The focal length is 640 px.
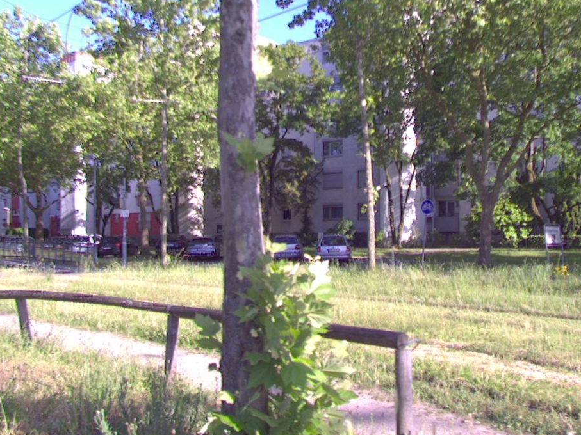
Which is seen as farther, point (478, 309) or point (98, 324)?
point (478, 309)

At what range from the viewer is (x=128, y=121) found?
128 ft

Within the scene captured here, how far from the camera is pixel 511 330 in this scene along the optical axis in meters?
8.45

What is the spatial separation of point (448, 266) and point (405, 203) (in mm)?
20657

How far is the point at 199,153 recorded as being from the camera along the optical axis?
42860 mm

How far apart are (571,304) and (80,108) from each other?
33133mm

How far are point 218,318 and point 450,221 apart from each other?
135 feet

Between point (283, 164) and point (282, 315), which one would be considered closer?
point (282, 315)

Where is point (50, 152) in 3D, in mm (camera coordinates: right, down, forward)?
(-17740, -4673, 49318)

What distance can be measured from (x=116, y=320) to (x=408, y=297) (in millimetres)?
6025

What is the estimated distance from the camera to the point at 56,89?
35013 millimetres

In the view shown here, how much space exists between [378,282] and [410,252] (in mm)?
26407

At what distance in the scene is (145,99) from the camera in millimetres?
39109

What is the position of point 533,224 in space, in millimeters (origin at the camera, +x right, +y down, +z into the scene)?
(16206, 458, 41463)

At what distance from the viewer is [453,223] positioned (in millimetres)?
48904

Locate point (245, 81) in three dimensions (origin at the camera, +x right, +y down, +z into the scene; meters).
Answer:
(-0.22, -0.67, 3.27)

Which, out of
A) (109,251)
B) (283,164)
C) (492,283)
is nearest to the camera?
(492,283)

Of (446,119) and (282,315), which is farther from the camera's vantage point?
(446,119)

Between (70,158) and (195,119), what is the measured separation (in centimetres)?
1013

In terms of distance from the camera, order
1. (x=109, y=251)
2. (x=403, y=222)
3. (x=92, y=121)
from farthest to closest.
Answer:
1. (x=109, y=251)
2. (x=403, y=222)
3. (x=92, y=121)

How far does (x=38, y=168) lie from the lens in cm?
4691

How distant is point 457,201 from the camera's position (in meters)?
49.8

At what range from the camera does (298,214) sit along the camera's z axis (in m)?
54.2
